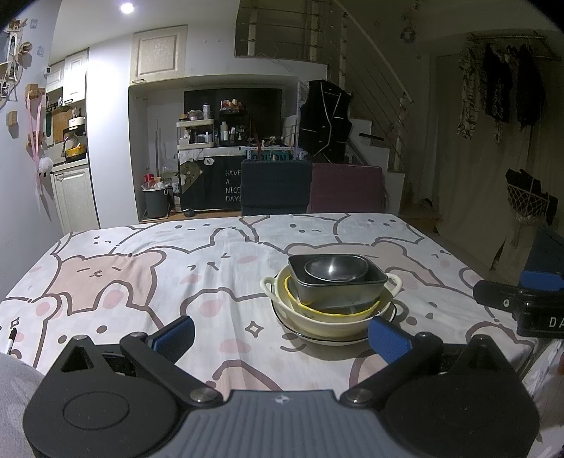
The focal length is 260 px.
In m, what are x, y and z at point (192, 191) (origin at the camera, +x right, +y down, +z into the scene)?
(-0.798, -0.596, 2.234)

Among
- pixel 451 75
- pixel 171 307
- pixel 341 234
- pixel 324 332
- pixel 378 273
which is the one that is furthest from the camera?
pixel 451 75

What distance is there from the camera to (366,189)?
2251 millimetres

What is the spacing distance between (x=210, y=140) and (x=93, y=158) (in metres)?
1.093

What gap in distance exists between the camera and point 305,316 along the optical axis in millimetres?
355

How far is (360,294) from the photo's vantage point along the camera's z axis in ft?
1.186

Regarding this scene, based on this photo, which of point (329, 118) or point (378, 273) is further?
point (329, 118)

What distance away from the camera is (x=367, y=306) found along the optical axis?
14.76 inches

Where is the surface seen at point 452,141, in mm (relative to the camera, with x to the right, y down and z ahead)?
(1953, -1333, 2330)

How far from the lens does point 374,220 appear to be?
2.782 ft

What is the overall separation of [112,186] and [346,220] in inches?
82.35

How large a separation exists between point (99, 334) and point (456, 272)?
2.540 feet

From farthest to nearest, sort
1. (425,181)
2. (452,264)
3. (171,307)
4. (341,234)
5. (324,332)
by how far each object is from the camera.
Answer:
(425,181) → (341,234) → (452,264) → (171,307) → (324,332)

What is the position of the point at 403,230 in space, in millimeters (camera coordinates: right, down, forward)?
(396, -89, 787)

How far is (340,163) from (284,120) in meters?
0.712

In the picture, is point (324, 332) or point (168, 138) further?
point (168, 138)

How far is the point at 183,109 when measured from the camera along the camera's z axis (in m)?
2.141

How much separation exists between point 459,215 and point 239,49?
2795 mm

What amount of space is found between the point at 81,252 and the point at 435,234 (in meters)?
3.261

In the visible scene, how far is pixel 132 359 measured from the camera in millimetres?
76

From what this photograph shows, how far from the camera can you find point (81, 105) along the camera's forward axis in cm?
163.7

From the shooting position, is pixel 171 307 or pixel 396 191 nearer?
pixel 171 307

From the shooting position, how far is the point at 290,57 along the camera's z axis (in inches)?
70.48
